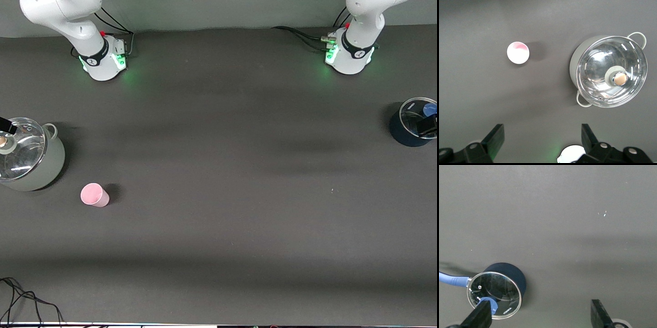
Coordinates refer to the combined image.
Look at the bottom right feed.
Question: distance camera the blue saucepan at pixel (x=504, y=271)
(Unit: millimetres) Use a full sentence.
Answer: Looking through the camera, the blue saucepan at pixel (x=504, y=271) is about 537 millimetres away.

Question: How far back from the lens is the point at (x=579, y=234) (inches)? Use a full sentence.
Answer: The range from the camera to the point at (x=579, y=234) is 21 inches.

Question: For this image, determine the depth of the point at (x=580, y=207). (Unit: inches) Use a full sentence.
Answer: From the viewpoint of this photo, the point at (x=580, y=207) is 20 inches away.

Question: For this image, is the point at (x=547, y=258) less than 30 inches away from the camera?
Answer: yes

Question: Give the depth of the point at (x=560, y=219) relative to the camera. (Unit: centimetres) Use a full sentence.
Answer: Along the camera's viewing axis, the point at (x=560, y=219) is 51 centimetres out.

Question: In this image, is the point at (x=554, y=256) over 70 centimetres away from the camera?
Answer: no

